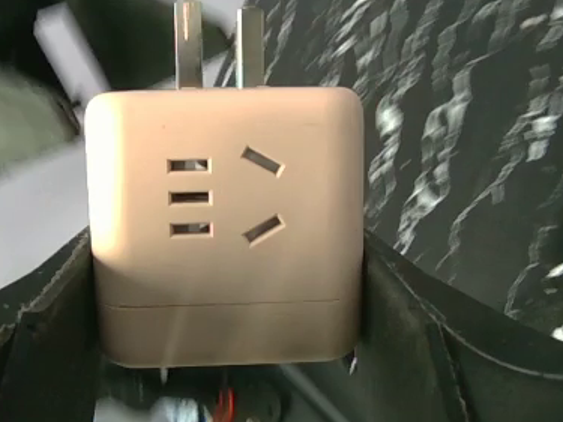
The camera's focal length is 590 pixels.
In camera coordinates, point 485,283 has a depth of 355 mm.
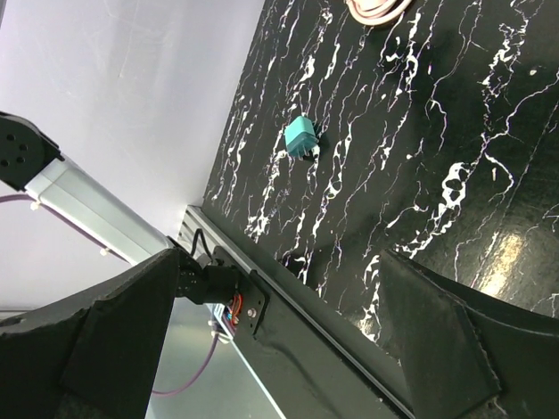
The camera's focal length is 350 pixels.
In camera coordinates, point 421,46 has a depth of 384 mm.
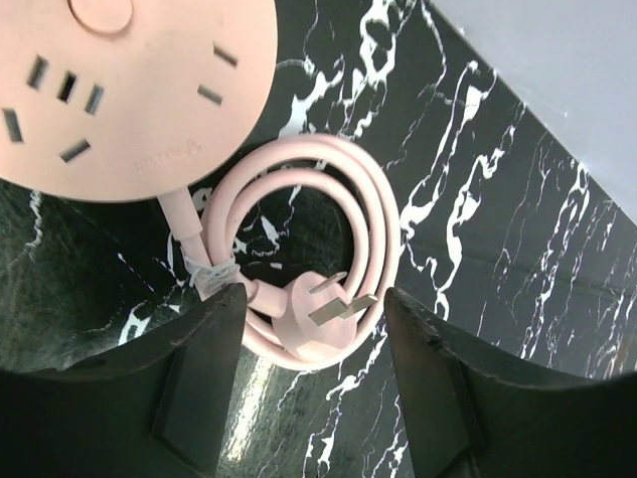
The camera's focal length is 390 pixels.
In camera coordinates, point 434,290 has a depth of 240 mm.
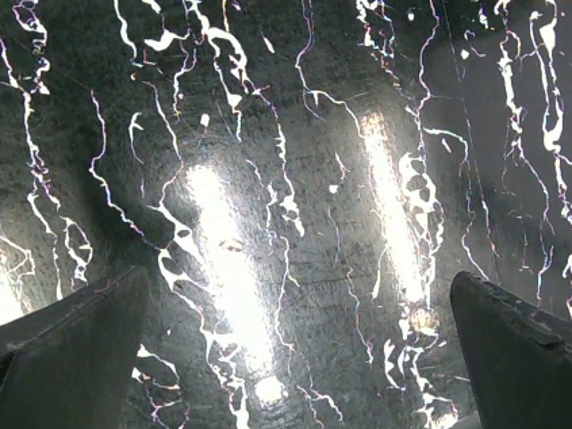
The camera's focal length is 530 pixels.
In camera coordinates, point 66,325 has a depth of 100 mm.
